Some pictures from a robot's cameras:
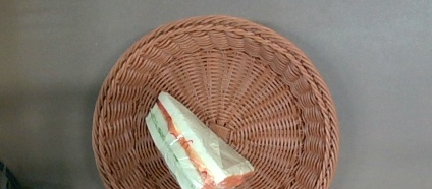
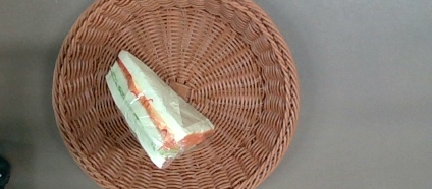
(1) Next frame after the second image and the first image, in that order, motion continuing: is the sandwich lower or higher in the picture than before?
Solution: lower
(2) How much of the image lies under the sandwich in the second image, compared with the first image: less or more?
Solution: more
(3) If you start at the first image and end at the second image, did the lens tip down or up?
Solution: down
